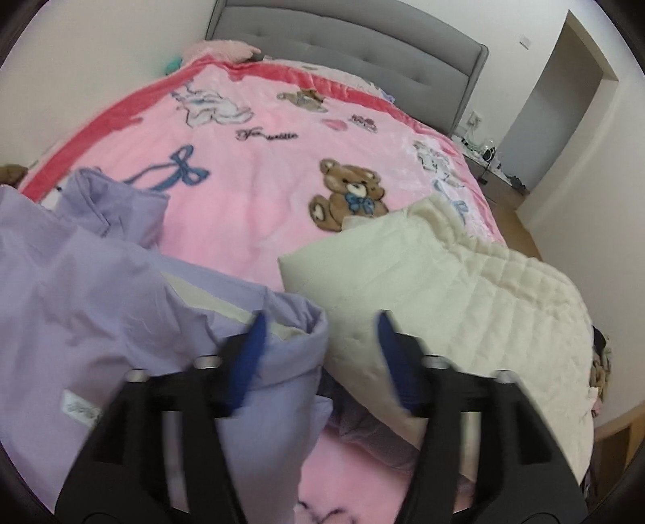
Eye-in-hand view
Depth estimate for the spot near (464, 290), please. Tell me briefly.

0.18 meters, roughly.

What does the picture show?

Two black grippers with blue tips are in front of a bed with a grey headboard, a pink patterned blanket, lavender fabric and a cream quilted item.

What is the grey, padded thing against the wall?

It is the headboard of a bed.

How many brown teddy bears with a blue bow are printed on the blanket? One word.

One

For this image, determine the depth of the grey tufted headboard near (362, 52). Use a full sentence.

The camera is 0.93 meters from the grey tufted headboard near (362, 52).

